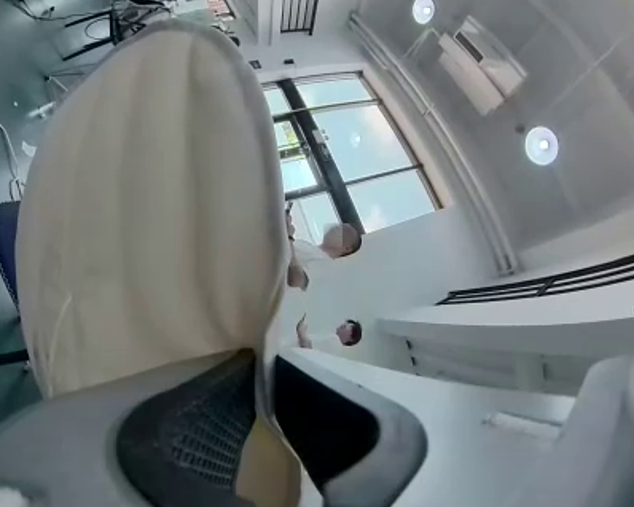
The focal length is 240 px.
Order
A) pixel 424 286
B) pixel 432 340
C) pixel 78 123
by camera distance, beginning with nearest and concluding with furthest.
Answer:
pixel 78 123
pixel 432 340
pixel 424 286

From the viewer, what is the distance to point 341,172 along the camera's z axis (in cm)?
389.8

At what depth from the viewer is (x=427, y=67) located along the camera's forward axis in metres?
3.85

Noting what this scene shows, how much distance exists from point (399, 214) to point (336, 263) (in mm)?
1559

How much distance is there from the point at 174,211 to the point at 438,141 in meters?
4.76

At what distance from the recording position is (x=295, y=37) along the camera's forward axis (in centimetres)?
389.5

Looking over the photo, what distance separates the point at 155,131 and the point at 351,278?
3.23 meters

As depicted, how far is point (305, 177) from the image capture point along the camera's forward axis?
3707mm

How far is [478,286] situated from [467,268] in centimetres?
35.9

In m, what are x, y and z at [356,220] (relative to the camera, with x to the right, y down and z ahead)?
(0.606, -0.496, 3.748)

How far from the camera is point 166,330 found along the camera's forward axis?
0.338 ft

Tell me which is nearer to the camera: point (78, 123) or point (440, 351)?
point (78, 123)

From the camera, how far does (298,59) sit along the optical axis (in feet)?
12.43

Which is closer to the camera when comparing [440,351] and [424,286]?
[440,351]

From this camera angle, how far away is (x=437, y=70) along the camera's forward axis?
3741 millimetres

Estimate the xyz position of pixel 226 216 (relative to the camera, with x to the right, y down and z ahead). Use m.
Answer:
(-0.040, -0.017, 0.102)

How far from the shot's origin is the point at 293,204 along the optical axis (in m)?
3.54

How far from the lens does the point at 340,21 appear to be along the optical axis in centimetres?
397.6

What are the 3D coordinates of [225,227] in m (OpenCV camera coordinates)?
(-0.041, -0.012, 0.102)

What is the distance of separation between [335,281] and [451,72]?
410.8 centimetres

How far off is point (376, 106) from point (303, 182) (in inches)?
96.03

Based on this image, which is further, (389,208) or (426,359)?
(389,208)

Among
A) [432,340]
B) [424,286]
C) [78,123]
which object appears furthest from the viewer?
[424,286]
